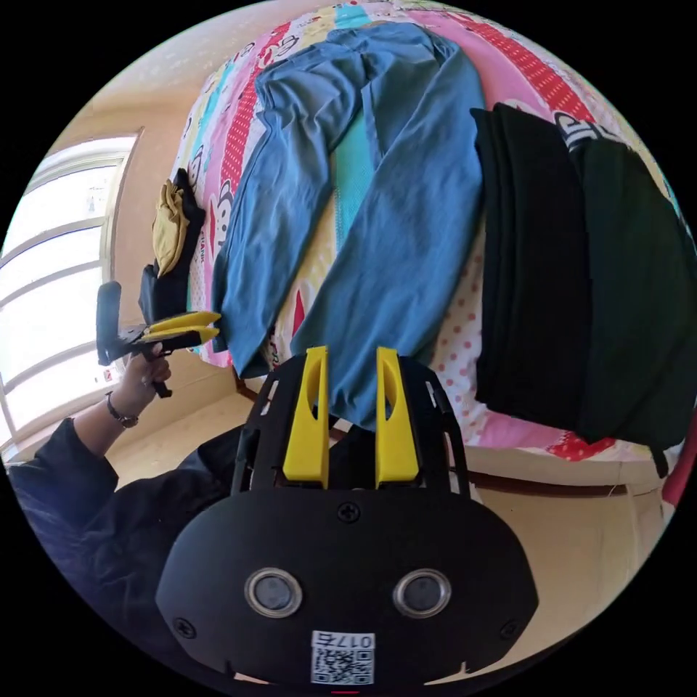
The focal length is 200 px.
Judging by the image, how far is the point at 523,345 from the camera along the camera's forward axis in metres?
0.141

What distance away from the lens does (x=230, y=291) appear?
384mm

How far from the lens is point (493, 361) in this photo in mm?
171

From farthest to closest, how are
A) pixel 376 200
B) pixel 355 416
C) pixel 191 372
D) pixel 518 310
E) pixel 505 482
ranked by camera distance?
pixel 191 372, pixel 505 482, pixel 355 416, pixel 376 200, pixel 518 310

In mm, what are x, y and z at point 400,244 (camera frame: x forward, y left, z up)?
(210, -63, 128)

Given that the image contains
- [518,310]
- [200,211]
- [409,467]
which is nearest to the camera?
[409,467]

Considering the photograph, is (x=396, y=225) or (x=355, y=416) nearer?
(x=396, y=225)

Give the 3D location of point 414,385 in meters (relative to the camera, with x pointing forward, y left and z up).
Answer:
(0.091, -0.032, -0.014)

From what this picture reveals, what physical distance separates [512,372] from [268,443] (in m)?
0.207

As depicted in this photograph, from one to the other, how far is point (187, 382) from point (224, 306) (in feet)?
4.999

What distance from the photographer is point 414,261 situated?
0.680ft

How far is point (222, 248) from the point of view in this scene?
0.376 m

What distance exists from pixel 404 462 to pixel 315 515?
0.035m

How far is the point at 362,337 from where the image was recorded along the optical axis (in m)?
0.263

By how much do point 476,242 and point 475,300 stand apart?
6.4cm

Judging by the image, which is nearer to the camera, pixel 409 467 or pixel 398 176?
pixel 409 467

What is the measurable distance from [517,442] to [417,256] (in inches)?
10.13

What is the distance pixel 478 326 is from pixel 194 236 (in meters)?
0.736

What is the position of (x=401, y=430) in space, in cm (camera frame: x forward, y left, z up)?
(7.3, -2.1, -2.8)

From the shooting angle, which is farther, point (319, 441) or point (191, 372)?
point (191, 372)

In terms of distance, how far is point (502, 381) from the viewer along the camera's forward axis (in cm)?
16.5

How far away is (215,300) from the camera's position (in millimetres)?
409

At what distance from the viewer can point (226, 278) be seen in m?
0.391
